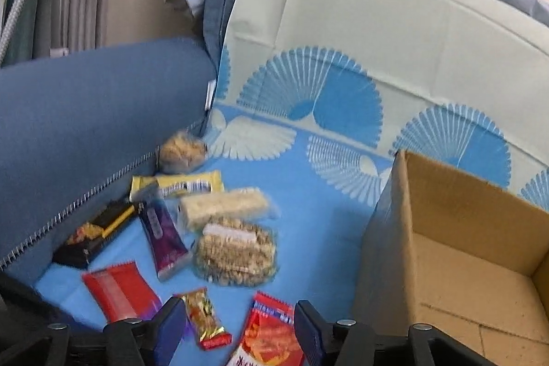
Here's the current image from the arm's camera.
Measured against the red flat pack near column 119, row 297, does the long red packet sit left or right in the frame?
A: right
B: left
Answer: A
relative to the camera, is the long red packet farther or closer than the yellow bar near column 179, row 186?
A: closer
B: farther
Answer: A
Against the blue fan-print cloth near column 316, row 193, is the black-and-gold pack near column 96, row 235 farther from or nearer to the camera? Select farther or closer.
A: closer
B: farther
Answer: A
